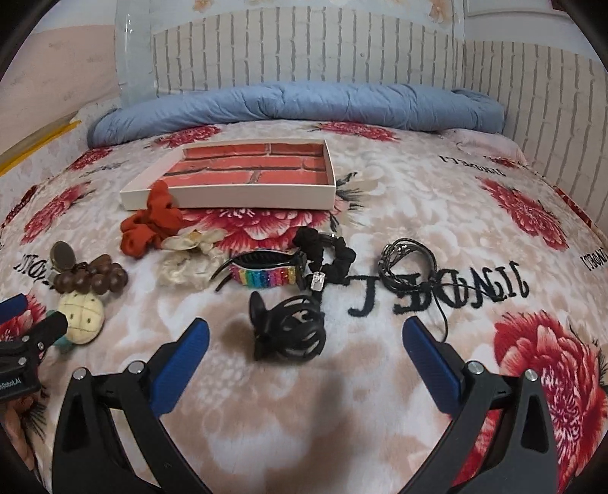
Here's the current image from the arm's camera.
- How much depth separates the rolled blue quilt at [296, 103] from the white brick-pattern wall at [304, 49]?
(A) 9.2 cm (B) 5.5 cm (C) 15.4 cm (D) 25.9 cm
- C
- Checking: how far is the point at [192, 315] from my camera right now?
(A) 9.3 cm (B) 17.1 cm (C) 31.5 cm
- B
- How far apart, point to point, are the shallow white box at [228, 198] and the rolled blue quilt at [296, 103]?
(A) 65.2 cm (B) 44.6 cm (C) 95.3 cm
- A
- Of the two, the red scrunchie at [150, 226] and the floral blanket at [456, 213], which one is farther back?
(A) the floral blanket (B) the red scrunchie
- A
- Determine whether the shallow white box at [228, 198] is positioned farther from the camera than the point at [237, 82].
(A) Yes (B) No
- B
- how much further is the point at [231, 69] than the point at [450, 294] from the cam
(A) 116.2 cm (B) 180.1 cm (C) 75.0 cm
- C
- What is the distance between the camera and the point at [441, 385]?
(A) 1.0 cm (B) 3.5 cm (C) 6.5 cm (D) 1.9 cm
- C
